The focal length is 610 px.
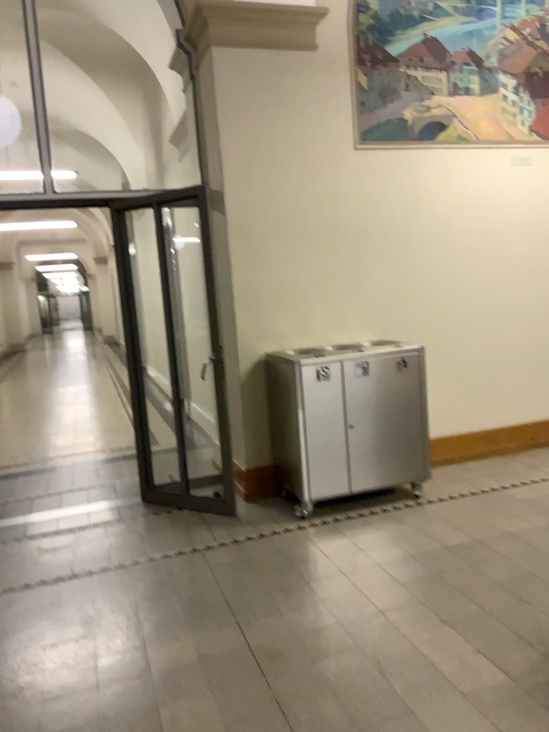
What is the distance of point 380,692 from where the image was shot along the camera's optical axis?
84.3 inches

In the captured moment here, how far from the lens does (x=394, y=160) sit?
4395 millimetres

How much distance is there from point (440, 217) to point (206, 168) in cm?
176

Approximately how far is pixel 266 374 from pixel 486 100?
8.67 ft

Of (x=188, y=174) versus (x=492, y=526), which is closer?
(x=492, y=526)

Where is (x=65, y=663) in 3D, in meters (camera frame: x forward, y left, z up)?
(2.46, 0.84, -1.23)

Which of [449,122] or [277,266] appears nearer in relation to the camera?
[277,266]

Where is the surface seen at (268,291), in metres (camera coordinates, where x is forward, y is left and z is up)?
(4.19, 0.03, 0.46)

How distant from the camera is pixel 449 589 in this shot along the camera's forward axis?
2801 millimetres

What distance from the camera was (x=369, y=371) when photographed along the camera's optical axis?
3799 mm

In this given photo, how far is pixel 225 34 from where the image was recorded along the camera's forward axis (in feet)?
13.0

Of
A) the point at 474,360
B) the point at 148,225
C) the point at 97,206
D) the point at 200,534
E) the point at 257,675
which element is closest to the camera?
the point at 257,675

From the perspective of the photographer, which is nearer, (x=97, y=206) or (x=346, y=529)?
(x=346, y=529)

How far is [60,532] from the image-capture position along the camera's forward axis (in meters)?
3.89

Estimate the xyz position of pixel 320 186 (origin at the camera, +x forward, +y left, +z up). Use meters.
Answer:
(4.23, -0.33, 1.19)

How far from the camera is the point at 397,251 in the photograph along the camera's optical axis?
4.47 metres

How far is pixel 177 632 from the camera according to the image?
2.63 m

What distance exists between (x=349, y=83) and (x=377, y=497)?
9.30 feet

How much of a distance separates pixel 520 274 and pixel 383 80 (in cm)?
182

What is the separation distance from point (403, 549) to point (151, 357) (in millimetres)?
2137

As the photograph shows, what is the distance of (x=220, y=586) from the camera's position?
3023 millimetres

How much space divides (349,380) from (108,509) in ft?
6.28

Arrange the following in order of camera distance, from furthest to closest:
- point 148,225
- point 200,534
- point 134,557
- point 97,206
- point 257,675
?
1. point 148,225
2. point 97,206
3. point 200,534
4. point 134,557
5. point 257,675
